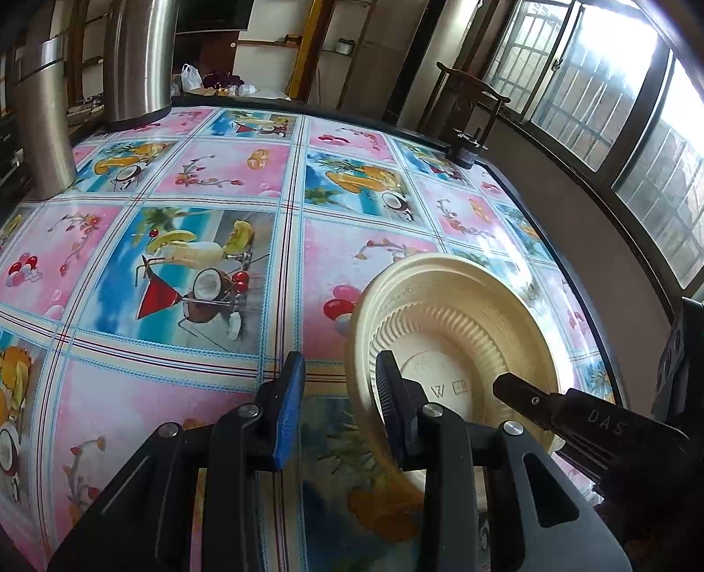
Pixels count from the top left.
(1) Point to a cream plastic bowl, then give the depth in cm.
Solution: (464, 334), 17.3 centimeters
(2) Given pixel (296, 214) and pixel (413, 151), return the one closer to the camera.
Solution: pixel (296, 214)
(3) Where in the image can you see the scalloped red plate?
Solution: Not in the image
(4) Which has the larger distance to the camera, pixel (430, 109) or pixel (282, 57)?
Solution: pixel (282, 57)
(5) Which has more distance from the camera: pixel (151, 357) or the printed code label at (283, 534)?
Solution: Not in view
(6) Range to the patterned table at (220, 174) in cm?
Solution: 23.0
